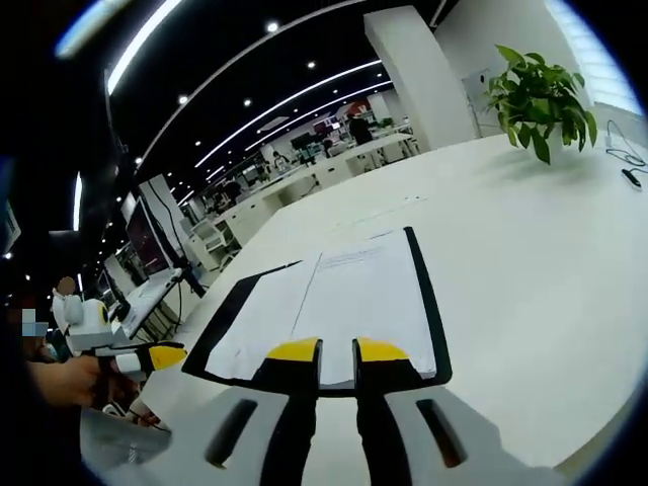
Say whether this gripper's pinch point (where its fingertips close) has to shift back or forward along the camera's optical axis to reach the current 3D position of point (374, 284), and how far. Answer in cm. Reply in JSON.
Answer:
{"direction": "forward", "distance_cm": 17.9}

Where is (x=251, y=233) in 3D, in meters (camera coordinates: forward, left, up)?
(2.782, 1.110, 0.204)

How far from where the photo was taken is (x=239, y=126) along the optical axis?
445.6cm

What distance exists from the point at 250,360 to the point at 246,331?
82 millimetres

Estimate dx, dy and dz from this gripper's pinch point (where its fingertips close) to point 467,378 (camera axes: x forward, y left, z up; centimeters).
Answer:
(1.5, -12.0, -5.8)

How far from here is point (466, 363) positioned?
0.153m

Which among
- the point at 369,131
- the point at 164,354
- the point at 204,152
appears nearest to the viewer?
the point at 164,354

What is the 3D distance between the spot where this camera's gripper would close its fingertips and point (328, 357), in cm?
12.1

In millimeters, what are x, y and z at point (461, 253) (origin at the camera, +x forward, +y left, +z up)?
(283, -195, -8)

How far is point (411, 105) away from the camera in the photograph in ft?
7.005

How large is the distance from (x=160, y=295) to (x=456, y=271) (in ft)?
2.158

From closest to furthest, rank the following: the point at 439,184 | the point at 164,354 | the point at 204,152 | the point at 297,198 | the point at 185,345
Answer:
the point at 164,354, the point at 185,345, the point at 439,184, the point at 297,198, the point at 204,152

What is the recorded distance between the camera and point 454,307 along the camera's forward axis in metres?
0.216

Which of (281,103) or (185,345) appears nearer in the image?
(185,345)

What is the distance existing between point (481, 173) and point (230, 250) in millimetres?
3479

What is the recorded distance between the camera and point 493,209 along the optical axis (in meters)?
0.327

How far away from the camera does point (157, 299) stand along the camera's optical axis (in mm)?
415

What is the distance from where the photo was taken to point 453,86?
5.900 ft

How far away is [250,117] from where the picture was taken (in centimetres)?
437.4

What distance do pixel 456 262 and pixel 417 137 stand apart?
2.940m

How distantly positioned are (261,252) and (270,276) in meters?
0.229

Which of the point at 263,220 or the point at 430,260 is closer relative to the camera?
the point at 430,260

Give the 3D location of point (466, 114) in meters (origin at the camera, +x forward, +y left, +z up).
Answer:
(1.979, -1.745, 1.743)

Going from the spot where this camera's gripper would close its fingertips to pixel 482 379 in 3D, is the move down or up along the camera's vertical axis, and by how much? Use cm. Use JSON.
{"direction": "down", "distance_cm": 5.7}

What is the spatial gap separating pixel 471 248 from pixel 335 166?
7.294 ft

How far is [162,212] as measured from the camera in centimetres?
355.8

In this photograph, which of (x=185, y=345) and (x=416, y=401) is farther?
(x=185, y=345)
